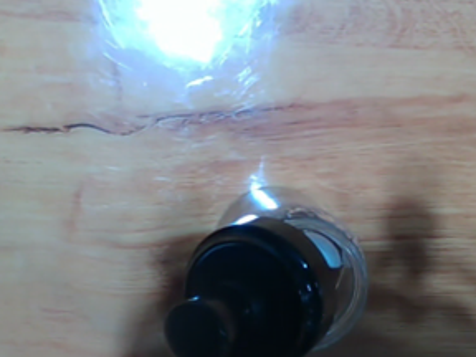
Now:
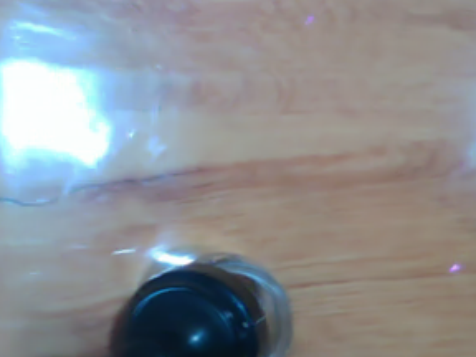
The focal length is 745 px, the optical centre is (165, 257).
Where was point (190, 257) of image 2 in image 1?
[274, 201]
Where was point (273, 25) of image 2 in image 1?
out of view
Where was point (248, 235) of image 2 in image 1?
[340, 179]
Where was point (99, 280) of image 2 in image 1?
[178, 214]
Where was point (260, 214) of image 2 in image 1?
[355, 157]
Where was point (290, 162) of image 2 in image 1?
[395, 102]
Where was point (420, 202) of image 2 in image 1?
out of view
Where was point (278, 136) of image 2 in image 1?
[385, 72]
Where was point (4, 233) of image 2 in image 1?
[85, 160]
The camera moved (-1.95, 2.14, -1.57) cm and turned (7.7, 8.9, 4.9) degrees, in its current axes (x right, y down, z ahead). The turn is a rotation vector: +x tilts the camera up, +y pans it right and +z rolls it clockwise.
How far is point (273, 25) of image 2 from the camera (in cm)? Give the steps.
Match in image 1: out of view, so can't triangulate
Estimated depth ≈ 43.6 cm
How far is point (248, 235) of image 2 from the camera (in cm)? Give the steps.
Match in image 1: (340, 179)
Lens distortion: small
Without the rotation = (340, 179) rotated by (-7.7, -8.9, -4.9) degrees = (218, 271)
Disparity in y = 271 - 235 = 36 px
Pixels from centre = 271 - 257 = 14 px
Depth = (focal length · move down - pixels from centre · move ahead) / disparity = (745 · 2.14 - 14 · (-1.57)) / 36 = (1594.3 - (-21.98)) / 36 = 1616.28 / 36 = 44.9 cm
